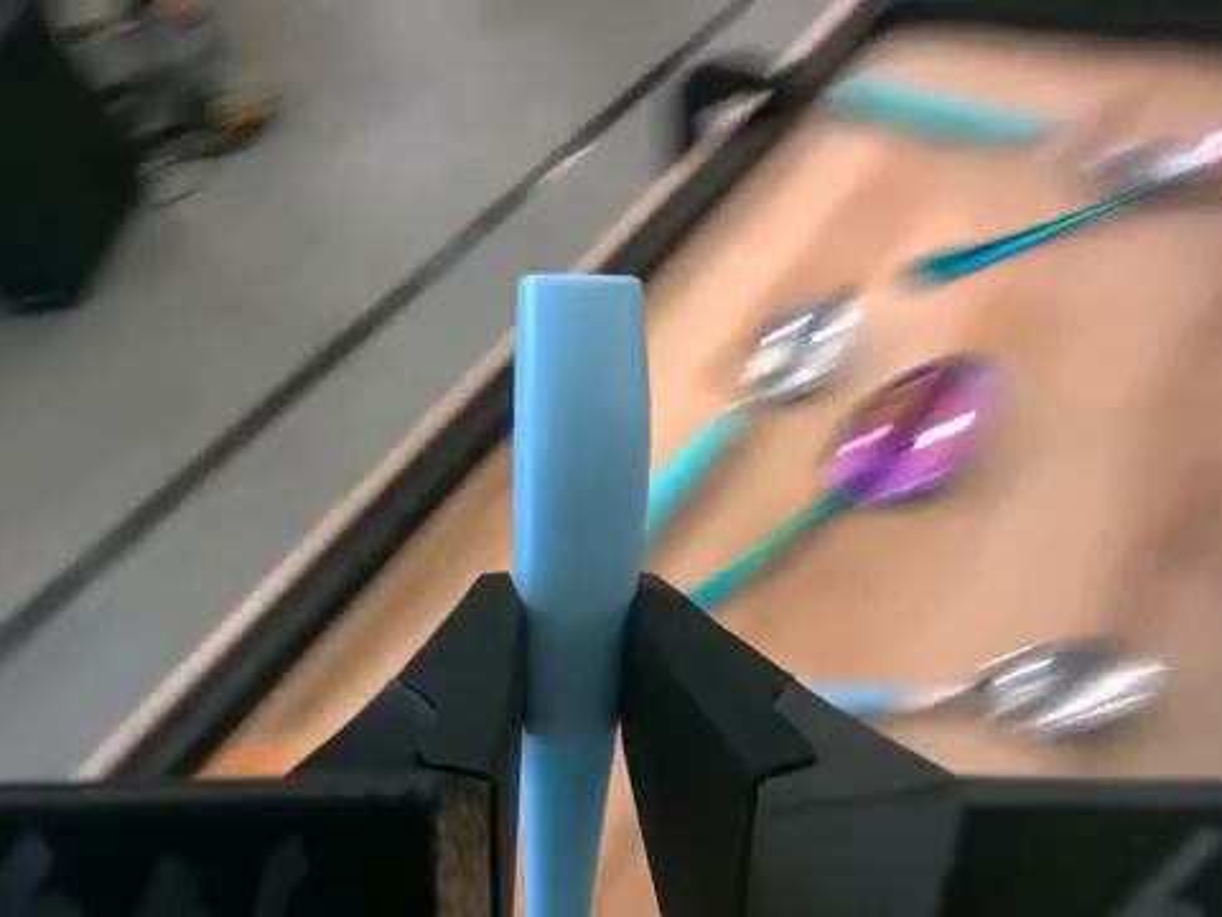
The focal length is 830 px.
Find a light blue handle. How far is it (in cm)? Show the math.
Location: (874, 98)
Endpoints: (834, 89), (1042, 137)
Apparent span = sqrt((1042 - 834)^2 + (137 - 89)^2) = 213 px
Physical span: about 11.7 cm
Depth = focal length * physical span / apparent span = 830 * 11.7 / 213 = 45.6 cm
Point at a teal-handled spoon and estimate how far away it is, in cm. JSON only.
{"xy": [902, 447], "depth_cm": 30.6}
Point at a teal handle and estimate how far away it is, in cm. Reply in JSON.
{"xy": [675, 482], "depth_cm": 32.5}
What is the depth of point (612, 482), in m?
0.089
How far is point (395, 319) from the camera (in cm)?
178.9
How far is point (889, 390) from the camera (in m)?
0.319
